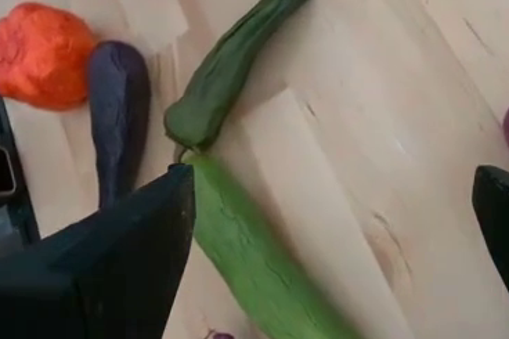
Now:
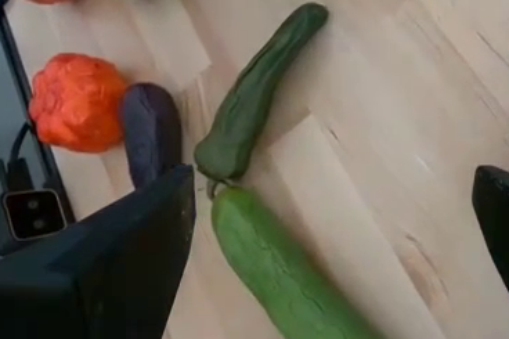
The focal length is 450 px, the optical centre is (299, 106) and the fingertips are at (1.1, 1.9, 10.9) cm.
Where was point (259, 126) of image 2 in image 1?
[234, 95]
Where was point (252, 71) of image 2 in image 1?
[233, 37]
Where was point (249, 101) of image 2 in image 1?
[227, 68]
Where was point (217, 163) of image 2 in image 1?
[188, 129]
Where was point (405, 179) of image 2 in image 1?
[380, 159]
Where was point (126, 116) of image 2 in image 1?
[94, 74]
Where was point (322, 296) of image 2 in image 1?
[286, 271]
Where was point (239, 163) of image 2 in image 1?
[211, 131]
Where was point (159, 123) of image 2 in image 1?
[129, 84]
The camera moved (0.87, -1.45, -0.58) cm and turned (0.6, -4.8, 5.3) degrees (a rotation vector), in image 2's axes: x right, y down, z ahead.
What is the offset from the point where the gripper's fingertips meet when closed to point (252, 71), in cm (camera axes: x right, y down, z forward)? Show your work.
In image 1: (233, 37)
Lens distortion: small
With the camera's turn undone = (233, 37) rotated by (-0.6, 4.8, -5.3) degrees = (265, 47)
Parallax in y = 47 - 71 = -24 px
Pixels from centre = 47 - 106 = -59 px
Depth = (focal length · move down - pixels from centre · move ahead) / parallax = (450 · (-1.45) - (-59) · (-0.58)) / (-24) = (-652.5 - 34.22) / (-24) = -686.72 / (-24) = 28.6 cm
Right of the camera = (x - centre x) · depth / focal length = (252 - 299) · 28.6 / 450 = -3.0 cm
Down from the camera = (y - centre y) · depth / focal length = (71 - 106) · 28.6 / 450 = -2.2 cm
From the fingertips = (right, down, depth) - fingertips = (-3.0, -2.2, 28.6) - (1.1, 1.9, 10.9) = (-4.1, -4.1, 17.7) cm
Between the fingers? no
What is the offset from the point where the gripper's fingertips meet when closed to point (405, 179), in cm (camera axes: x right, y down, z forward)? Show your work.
In image 1: (380, 159)
Lens distortion: small
With the camera's turn undone = (380, 159) rotated by (-0.6, 4.8, -5.3) degrees = (425, 155)
Parallax in y = 155 - 179 = -24 px
Pixels from centre = 155 - 106 = 49 px
Depth = (focal length · move down - pixels from centre · move ahead) / parallax = (450 · (-1.45) - 49 · (-0.58)) / (-24) = (-652.5 - (-28.42)) / (-24) = -624.08 / (-24) = 26.0 cm
Right of the camera = (x - centre x) · depth / focal length = (405 - 299) · 26.0 / 450 = 6.1 cm
Down from the camera = (y - centre y) · depth / focal length = (179 - 106) · 26.0 / 450 = 4.2 cm
From the fingertips = (right, down, depth) - fingertips = (6.1, 4.2, 26.0) - (1.1, 1.9, 10.9) = (5.0, 2.3, 15.1) cm
Between the fingers? no
